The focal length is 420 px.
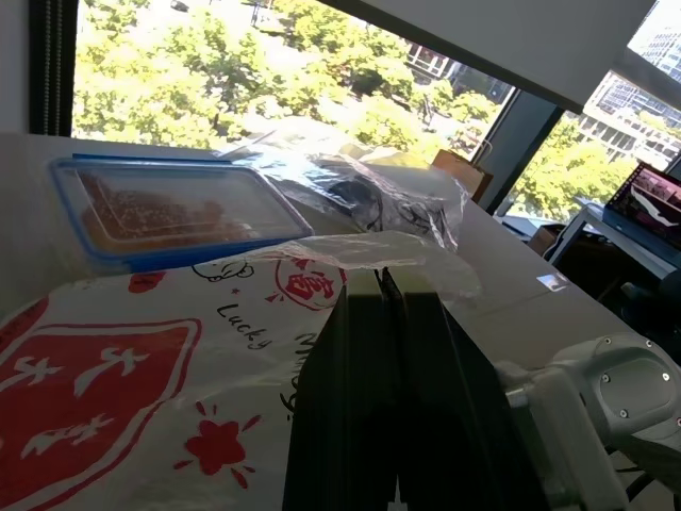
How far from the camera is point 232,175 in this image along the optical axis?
0.462 metres

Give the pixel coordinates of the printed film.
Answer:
[129,384]

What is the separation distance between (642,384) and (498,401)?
173 mm

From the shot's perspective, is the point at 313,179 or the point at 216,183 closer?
the point at 216,183

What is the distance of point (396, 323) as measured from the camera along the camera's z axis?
7.6 centimetres

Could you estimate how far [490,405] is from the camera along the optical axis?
62 mm

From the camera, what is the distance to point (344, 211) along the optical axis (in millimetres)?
582

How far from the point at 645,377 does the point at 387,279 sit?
17.1 cm

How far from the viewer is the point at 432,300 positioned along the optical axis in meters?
0.079

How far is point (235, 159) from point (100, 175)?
0.247 m

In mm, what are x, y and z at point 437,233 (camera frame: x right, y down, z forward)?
(148, -36, 626)

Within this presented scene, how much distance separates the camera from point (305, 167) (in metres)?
0.641

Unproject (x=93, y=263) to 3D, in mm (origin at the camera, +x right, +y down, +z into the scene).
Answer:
(-163, 4, 277)

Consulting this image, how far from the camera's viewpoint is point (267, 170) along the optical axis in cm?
59.4

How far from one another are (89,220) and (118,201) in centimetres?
3.9

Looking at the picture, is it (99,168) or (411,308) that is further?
(99,168)

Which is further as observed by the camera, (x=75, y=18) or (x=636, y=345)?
(x=75, y=18)

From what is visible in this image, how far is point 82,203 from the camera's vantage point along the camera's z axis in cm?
32.2
